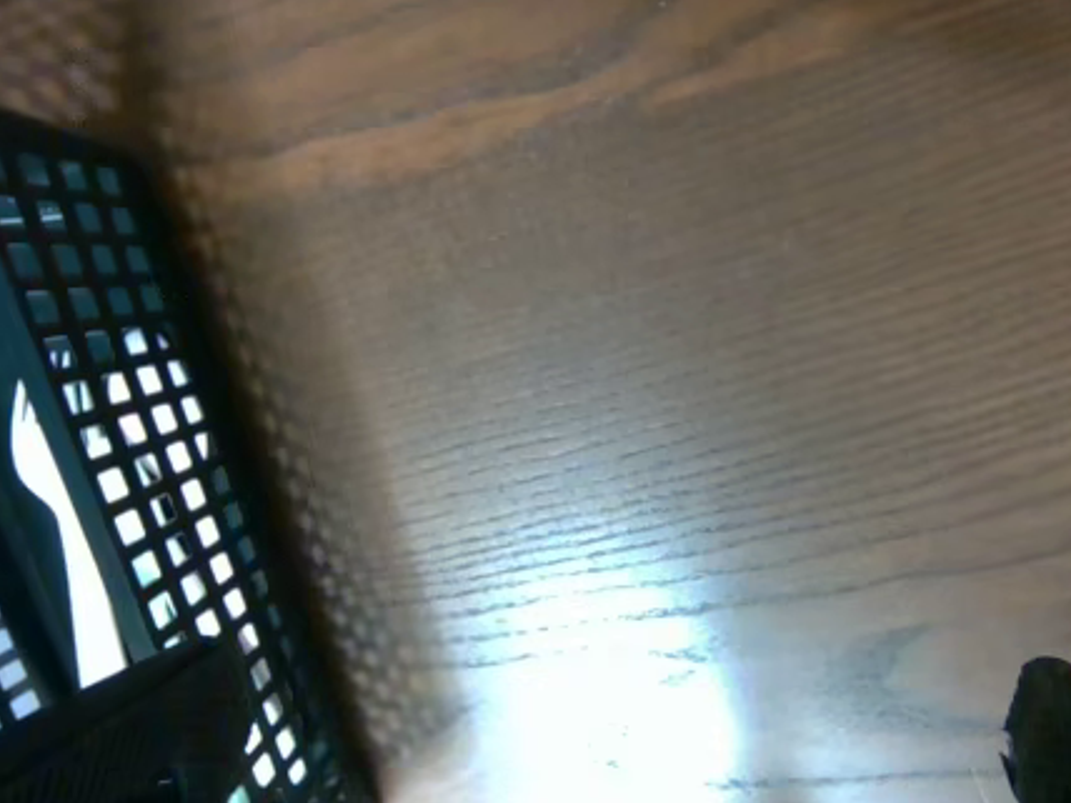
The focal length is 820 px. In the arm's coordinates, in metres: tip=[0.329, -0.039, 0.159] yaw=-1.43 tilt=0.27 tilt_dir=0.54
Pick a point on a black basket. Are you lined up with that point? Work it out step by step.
Black basket: at (13, 328)
Where the gripper would land: (681, 427)
Offset right in the image ≈ -0.155 m
Offset up in the image ≈ 0.037 m
Image right, in the arm's axes = (cos(yaw), sin(yaw)) = (cos(-1.43), sin(-1.43)) = (0.140, -0.990)
Image up, in the arm's axes = (-sin(yaw), cos(yaw)) = (0.990, 0.140)
Move = offset right · image right + offset up · image up = -0.155 · (0.140, -0.990) + 0.037 · (0.990, 0.140) = (0.015, 0.159) m
Goal = tip + move = (0.329, -0.039) + (0.015, 0.159) = (0.344, 0.120) m
Length of the move = √(0.015² + 0.159²) = 0.160 m
Lined up (within 0.02 m)? 0.160 ≥ 0.02, so no
